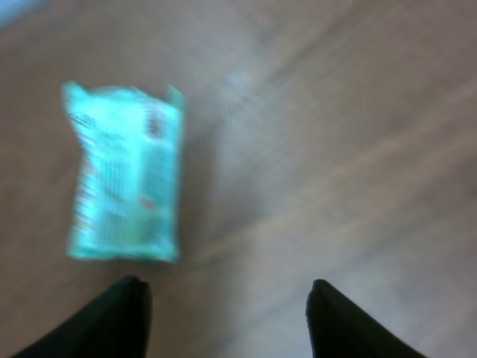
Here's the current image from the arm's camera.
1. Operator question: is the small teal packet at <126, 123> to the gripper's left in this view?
Yes.
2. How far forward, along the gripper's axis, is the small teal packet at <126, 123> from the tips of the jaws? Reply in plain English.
167 mm along the approach axis.
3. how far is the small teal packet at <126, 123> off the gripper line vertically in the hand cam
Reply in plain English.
Should be 3 mm up.
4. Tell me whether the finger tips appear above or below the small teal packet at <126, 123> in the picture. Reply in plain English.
The finger tips appear below the small teal packet at <126, 123> in the picture.
